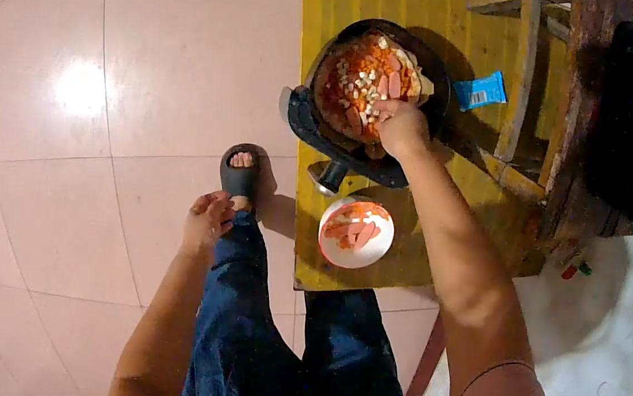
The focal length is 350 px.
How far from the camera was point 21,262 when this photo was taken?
971mm

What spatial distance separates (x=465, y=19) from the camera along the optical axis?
20.38 inches

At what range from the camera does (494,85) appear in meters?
0.553

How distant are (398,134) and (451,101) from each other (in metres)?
0.223

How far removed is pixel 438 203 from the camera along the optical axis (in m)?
0.370

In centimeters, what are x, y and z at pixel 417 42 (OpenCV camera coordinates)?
(16.7, -25.1, 50.6)

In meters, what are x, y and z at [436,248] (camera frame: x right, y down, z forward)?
(0.131, 0.054, 0.361)

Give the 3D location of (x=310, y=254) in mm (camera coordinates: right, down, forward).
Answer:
(-11, 107, 654)

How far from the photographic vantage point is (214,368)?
49.4cm

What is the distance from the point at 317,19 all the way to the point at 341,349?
57.1 centimetres

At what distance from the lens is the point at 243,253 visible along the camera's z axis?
744mm

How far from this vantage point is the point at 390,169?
0.516m

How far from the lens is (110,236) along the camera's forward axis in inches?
39.36

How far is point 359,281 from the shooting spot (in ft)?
2.379
